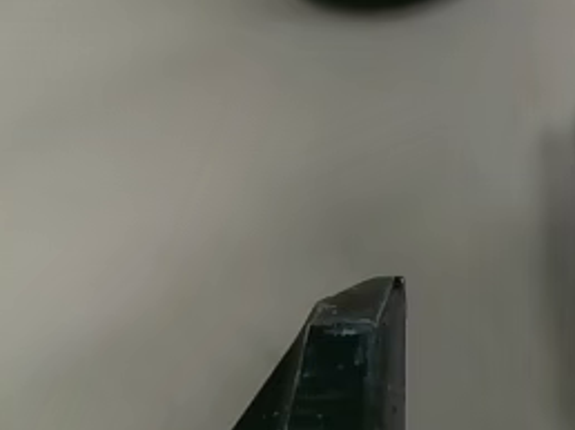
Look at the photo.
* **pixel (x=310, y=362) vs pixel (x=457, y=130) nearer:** Pixel (x=310, y=362)
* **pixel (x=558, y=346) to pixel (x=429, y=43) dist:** 70 mm
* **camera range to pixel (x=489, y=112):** 170 mm
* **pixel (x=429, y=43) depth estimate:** 181 mm
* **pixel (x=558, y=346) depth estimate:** 147 mm
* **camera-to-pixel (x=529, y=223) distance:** 158 mm
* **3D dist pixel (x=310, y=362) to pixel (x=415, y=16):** 123 mm
